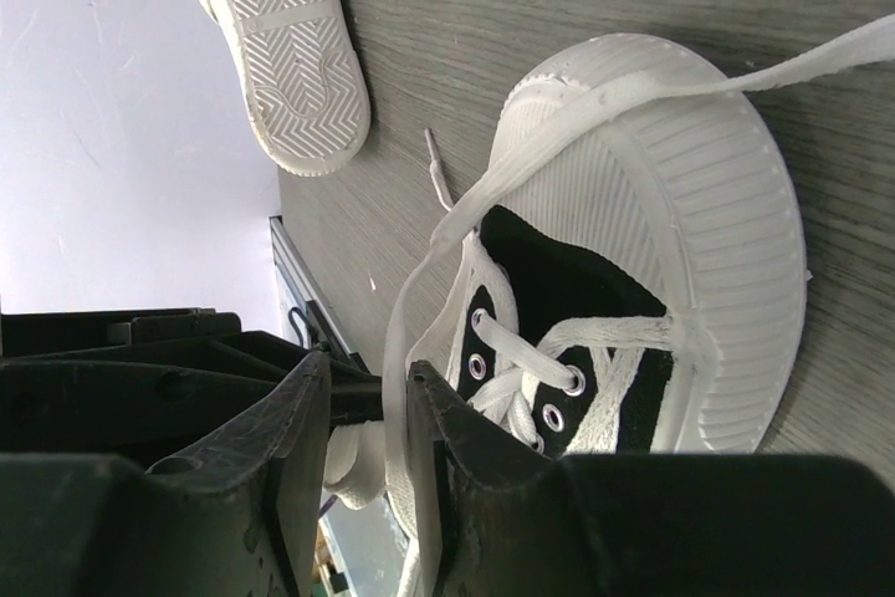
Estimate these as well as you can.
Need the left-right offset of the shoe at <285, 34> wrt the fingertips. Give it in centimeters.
Left 5.6 centimetres

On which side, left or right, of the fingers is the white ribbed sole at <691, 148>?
Right

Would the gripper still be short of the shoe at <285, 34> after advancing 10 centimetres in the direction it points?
Yep

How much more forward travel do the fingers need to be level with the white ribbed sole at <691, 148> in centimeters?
1.7 centimetres

